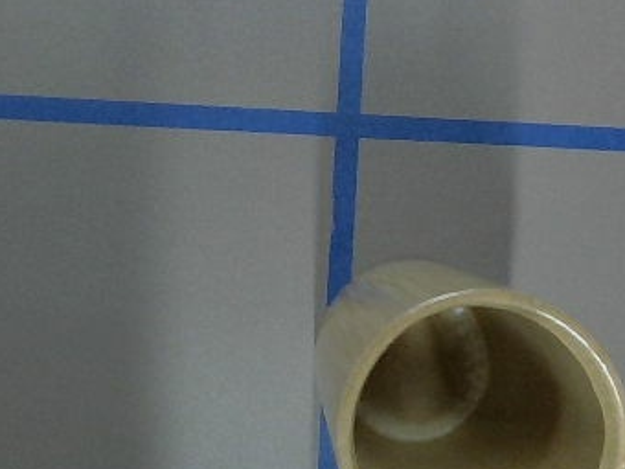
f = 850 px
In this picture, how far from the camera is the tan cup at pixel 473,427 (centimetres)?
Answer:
34.5
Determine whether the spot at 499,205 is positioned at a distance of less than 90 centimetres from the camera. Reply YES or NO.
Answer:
YES.
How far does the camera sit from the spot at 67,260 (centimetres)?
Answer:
35.2
